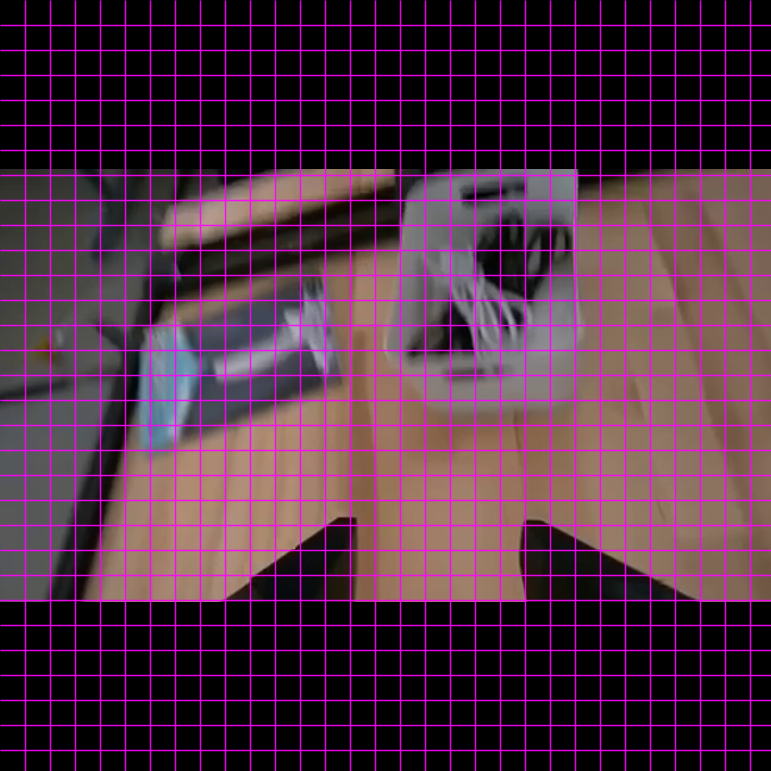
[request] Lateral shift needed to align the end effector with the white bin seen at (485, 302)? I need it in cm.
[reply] 5.5 cm to the right.
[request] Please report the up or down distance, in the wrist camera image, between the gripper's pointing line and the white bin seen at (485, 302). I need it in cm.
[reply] 3.2 cm up.
